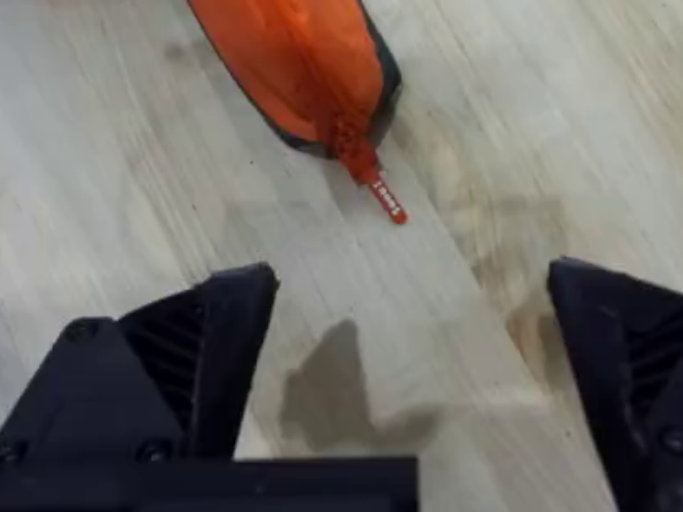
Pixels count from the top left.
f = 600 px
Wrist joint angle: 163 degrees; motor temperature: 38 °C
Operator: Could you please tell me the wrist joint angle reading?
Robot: 163 degrees
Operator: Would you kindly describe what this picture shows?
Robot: An orange pouch with dark edges and a red zipper pull lies on a pale wood-grain surface, with the black fingers of a gripper in the foreground.
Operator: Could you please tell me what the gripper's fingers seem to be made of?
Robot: Black plastic
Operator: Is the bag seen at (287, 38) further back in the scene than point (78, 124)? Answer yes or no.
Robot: No.
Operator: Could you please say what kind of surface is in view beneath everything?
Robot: A light wood-grain surface
